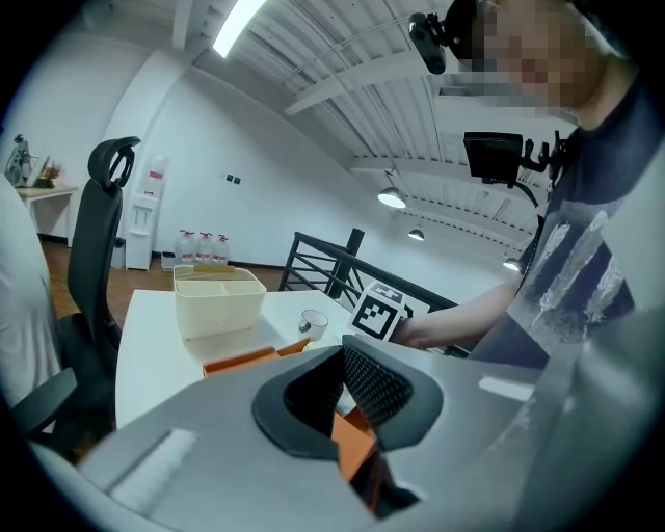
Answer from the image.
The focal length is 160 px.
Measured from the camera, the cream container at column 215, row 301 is 0.27 m away.
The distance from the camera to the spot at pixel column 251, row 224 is 2.46 m.
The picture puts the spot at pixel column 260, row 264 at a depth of 2.83 m.
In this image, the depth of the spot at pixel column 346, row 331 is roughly 0.59 m.
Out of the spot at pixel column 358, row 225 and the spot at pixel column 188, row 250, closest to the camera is the spot at pixel column 188, row 250.
